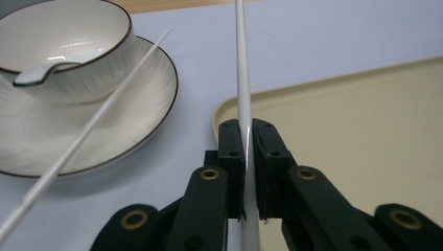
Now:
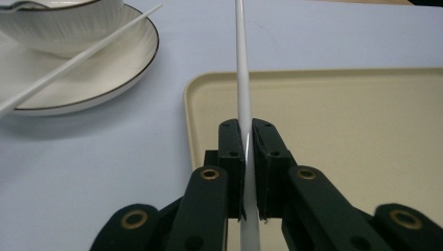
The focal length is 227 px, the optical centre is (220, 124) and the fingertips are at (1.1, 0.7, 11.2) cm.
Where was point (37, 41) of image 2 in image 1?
[60, 97]
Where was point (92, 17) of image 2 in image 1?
[112, 64]
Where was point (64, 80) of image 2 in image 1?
[91, 128]
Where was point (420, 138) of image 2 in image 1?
out of view
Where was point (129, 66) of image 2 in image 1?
[150, 102]
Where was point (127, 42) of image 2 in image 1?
[143, 74]
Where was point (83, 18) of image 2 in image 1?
[104, 67]
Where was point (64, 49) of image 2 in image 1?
[86, 98]
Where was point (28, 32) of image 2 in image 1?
[53, 92]
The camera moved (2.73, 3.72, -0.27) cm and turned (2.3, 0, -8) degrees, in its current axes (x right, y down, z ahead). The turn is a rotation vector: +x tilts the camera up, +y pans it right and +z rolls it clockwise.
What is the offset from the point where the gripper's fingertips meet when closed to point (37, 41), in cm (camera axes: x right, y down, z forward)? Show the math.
Same point in image 1: (60, 97)
Lens distortion: small
Without the rotation = (60, 97) rotated by (-2.3, 0, 8) degrees = (66, 84)
Parallax in y = 84 − 41 = 43 px
Pixels from centre = 84 − 124 = -40 px
Depth = (focal length × move down − pixels from centre × move ahead) ÷ parallax = (227 × 3.72 − (-40) × (-0.27)) ÷ 43 = (844.44 − 10.8) ÷ 43 = 833.64 ÷ 43 = 19.4 cm
Right of the camera ≈ -15.9 cm
Down from the camera ≈ -7.2 cm
From the fingertips = (right, down, depth) − fingertips = (-15.9, -7.2, 19.4) − (1.1, 0.7, 11.2) = (-17.0, -7.9, 8.2) cm
Is that point where the fingertips would close? no
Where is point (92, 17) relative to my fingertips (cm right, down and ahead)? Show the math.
Same point in image 1: (112, 64)
Lens distortion: small
Without the rotation = (112, 64) rotated by (-2.3, 0, 8) degrees = (122, 59)
Parallax in y = 59 − 17 = 42 px
Pixels from centre = 59 − 124 = -65 px
Depth = (focal length × move down − pixels from centre × move ahead) ÷ parallax = (227 × 3.72 − (-65) × (-0.27)) ÷ 42 = (844.44 − 17.55) ÷ 42 = 826.89 ÷ 42 = 19.7 cm
Right of the camera ≈ -11.2 cm
Down from the camera ≈ -9.5 cm
From the fingertips = (right, down, depth) − fingertips = (-11.2, -9.5, 19.7) − (1.1, 0.7, 11.2) = (-12.3, -10.2, 8.5) cm
Is that point where the fingertips would close? no
